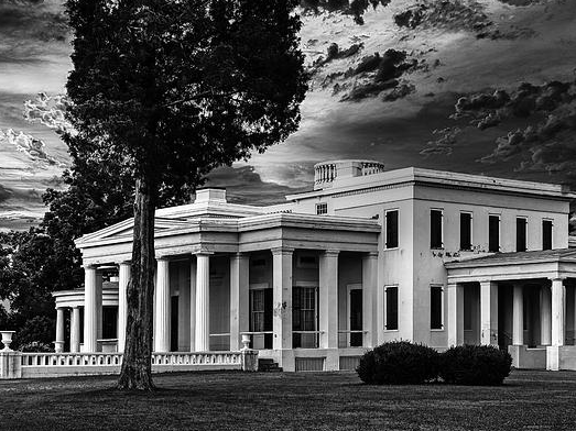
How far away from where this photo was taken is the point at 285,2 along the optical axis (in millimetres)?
32032

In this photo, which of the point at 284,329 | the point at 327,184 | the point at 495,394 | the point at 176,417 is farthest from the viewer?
the point at 327,184

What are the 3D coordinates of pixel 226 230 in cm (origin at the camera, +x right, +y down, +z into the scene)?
(-289, 70, 5287)

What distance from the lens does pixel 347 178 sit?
58879 millimetres

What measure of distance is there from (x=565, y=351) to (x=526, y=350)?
11.9ft

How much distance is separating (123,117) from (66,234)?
48.3 m

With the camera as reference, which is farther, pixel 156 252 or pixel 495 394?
pixel 156 252

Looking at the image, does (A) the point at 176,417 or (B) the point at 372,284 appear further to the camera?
(B) the point at 372,284

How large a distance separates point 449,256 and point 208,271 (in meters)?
12.1

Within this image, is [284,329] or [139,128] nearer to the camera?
[139,128]

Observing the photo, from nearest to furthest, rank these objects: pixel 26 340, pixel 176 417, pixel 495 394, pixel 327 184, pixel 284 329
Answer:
pixel 176 417, pixel 495 394, pixel 284 329, pixel 327 184, pixel 26 340

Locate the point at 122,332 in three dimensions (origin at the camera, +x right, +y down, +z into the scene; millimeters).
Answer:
(-8187, 5812, 55850)

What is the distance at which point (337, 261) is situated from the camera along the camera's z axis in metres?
55.0

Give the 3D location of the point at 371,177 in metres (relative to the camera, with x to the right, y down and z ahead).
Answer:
(4.19, -1.90, 56.74)

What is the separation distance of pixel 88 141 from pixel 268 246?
71.6 ft

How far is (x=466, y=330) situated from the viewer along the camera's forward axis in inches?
2234

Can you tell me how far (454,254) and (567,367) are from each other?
8.61m

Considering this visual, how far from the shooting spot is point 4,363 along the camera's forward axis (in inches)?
1670

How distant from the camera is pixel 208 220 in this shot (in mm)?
53552

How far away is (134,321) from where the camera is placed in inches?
1245

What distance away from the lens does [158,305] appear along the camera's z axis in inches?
2189

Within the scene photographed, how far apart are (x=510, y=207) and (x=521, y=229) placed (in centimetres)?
143

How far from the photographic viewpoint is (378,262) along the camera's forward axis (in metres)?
56.2
